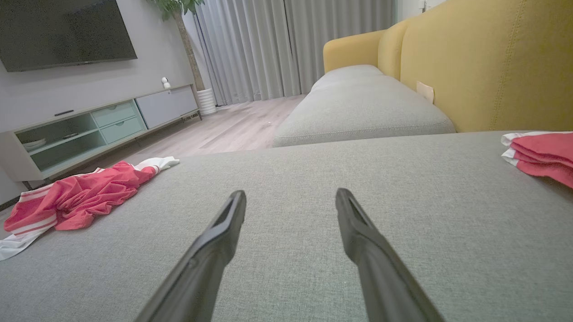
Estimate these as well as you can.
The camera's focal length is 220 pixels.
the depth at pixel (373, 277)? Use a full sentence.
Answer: The depth of pixel (373, 277) is 6.6cm.
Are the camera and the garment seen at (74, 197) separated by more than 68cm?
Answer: No.
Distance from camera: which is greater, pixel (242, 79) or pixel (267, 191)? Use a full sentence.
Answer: From the camera's viewpoint, the farther of pixel (242, 79) and pixel (267, 191) is pixel (242, 79).
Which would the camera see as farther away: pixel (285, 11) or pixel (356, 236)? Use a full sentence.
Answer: Of pixel (285, 11) and pixel (356, 236), the one farther from the camera is pixel (285, 11).
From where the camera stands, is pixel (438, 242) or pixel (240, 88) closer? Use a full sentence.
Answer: From the camera's viewpoint, the closer of pixel (438, 242) and pixel (240, 88) is pixel (438, 242).
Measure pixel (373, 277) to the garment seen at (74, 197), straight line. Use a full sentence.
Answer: The distance of pixel (373, 277) from the garment seen at (74, 197) is about 48.9cm.
